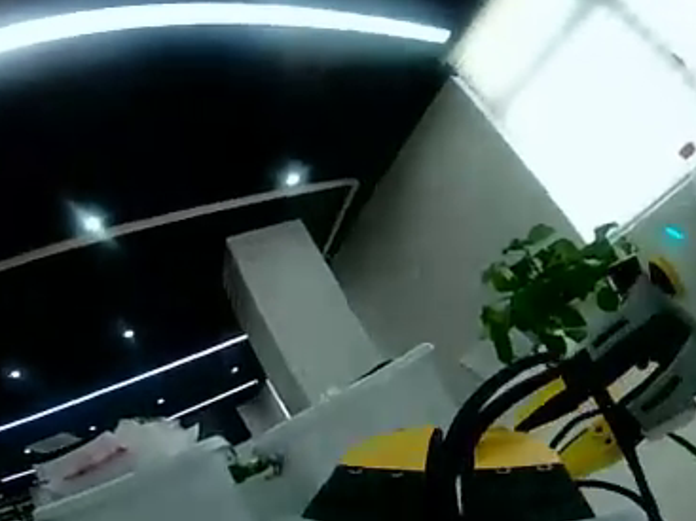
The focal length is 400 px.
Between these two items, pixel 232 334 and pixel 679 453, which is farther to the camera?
pixel 232 334

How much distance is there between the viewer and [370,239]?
4.242 m

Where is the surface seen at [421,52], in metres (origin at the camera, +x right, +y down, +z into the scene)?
(0.511, -1.632, 2.796)

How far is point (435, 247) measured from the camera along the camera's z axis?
11.342 feet

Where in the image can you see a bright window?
(647, 53)

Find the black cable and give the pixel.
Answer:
(467, 432)

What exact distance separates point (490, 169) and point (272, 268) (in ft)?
6.260

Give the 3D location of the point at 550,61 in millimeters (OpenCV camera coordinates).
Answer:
(1268, -1315, 2129)

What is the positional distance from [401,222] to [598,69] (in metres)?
2.275

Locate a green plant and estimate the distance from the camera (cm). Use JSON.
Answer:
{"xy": [543, 290], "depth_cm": 76.9}

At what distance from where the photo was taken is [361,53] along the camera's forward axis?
2.637 m

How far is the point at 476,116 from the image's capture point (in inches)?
107.42

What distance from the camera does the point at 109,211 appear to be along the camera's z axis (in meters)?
2.726

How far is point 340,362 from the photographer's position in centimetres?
303.4

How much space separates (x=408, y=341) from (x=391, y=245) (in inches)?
40.62

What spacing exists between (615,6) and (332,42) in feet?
6.137

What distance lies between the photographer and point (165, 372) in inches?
197.15

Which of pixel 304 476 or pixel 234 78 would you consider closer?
pixel 304 476

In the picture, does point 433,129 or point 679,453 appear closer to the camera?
point 679,453

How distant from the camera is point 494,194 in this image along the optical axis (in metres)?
2.782
